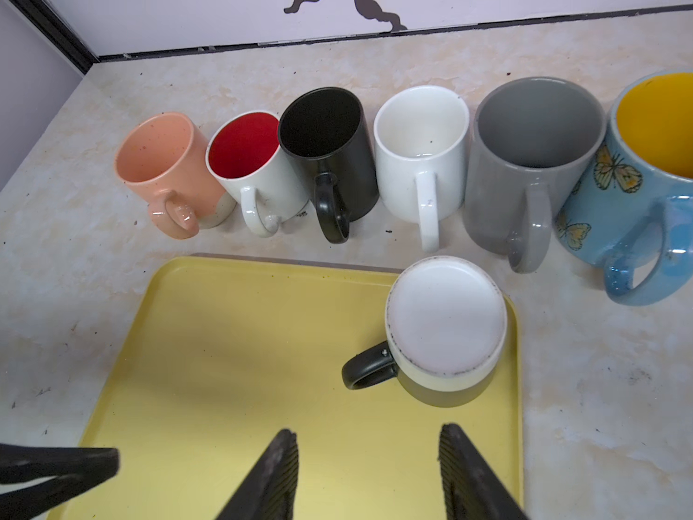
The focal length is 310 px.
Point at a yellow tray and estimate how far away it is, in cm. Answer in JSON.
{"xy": [224, 338], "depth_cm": 31.5}
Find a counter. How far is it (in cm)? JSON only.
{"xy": [657, 386], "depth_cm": 23.1}
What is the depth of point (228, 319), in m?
0.322
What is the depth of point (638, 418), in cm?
22.6
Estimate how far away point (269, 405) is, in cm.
27.9
